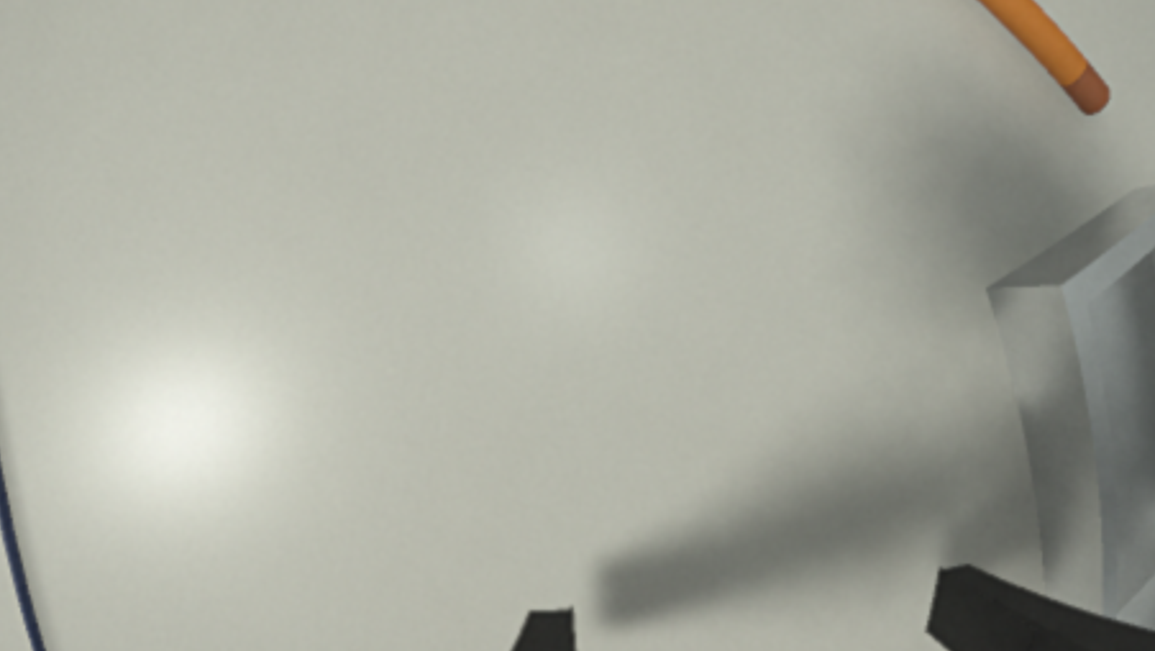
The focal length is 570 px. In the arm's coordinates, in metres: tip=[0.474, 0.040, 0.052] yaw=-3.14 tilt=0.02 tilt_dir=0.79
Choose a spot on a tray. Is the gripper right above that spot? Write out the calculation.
Tray: pixel (1143, 406)
Where the gripper would land: (753, 597)
Offset right in the picture ≈ 0.110 m
Offset up in the picture ≈ 0.033 m
Picture right, in the arm's axes = (cos(yaw), sin(yaw)) = (cos(-3.14), sin(-3.14)) = (-1.000, -0.002)
Picture up, in the arm's axes = (-sin(yaw), cos(yaw)) = (0.002, -1.000)
Move = offset right · picture right + offset up · picture up = 0.110 · (-1.000, -0.002) + 0.033 · (0.002, -1.000) = (-0.110, -0.033) m
Goal = tip + move = (0.474, 0.040) + (-0.110, -0.033) = (0.364, 0.007) m
Distance to move = √((-0.110)² + (-0.033)²) = 0.115 m
Lined up (within 0.02 m)? 0.115 ≥ 0.02, so no
